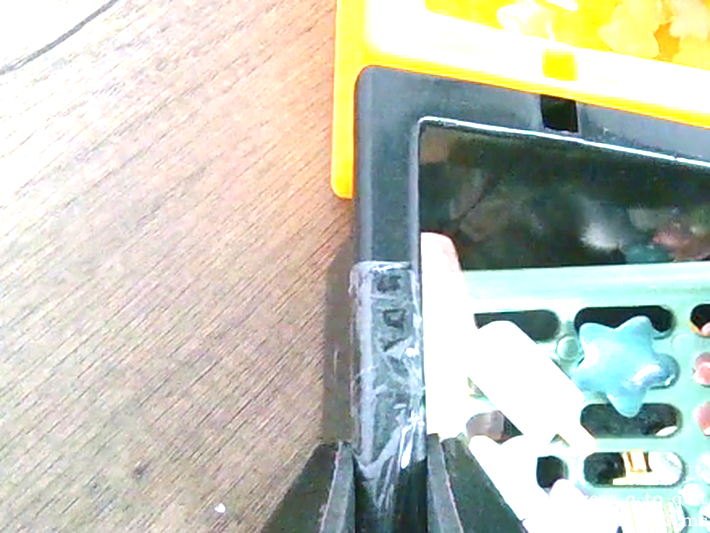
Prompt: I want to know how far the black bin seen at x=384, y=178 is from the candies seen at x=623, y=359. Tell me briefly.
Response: Looks like 8.4 cm.

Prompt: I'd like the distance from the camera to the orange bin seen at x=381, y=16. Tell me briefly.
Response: Roughly 10.3 cm from the viewpoint.

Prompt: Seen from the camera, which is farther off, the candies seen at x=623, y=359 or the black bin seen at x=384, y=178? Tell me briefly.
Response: Probably the candies.

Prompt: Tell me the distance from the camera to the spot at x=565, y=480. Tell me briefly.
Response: It's 14.7 cm away.

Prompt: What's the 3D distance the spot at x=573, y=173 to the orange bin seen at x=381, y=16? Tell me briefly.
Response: 4.3 cm or so.

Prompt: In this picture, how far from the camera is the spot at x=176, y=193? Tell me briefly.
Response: About 16.9 cm from the camera.

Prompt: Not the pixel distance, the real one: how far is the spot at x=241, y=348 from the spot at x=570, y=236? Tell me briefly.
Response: 8.4 cm or so.

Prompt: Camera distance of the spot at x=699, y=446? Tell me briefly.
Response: Somewhere near 14.2 cm.

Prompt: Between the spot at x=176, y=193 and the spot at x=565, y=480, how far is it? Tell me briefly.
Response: Close to 12.1 cm.

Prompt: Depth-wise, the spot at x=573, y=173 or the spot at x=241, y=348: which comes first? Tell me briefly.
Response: The spot at x=573, y=173.

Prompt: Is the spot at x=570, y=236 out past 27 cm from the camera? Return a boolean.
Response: false

